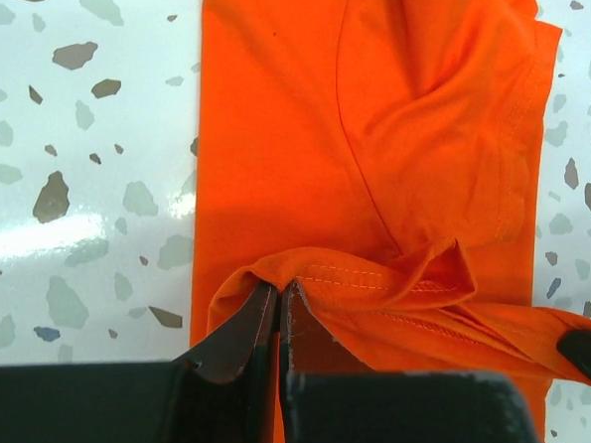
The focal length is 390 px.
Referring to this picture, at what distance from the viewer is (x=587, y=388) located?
0.258 meters

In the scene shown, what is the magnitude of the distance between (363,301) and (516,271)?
118mm

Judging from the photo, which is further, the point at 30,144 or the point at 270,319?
the point at 30,144

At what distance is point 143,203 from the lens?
0.194m

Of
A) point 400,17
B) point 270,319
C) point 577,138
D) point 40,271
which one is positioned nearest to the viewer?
point 270,319

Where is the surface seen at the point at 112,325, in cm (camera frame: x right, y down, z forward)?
(-8.9, 5.1, 18.9)

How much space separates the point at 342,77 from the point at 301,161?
0.170 ft

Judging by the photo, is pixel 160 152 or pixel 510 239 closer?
pixel 160 152

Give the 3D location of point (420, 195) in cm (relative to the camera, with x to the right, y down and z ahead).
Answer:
(7.0, -1.5, 21.5)

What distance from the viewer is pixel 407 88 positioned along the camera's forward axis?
0.713ft

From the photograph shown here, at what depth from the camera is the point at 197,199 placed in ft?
0.642

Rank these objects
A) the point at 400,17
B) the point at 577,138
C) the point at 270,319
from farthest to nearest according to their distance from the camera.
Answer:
1. the point at 577,138
2. the point at 400,17
3. the point at 270,319

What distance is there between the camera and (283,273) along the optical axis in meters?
0.168

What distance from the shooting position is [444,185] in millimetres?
218

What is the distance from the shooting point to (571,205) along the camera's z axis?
25.8 centimetres

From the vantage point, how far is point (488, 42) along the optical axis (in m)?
0.217

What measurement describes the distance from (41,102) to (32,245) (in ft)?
0.222

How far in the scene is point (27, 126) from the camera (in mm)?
182

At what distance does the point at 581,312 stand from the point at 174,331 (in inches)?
10.41

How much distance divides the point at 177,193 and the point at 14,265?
81mm

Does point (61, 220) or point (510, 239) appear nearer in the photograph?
point (61, 220)

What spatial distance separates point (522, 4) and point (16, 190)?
30.5 cm

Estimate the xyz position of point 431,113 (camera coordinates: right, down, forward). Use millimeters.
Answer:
(76, -60, 215)
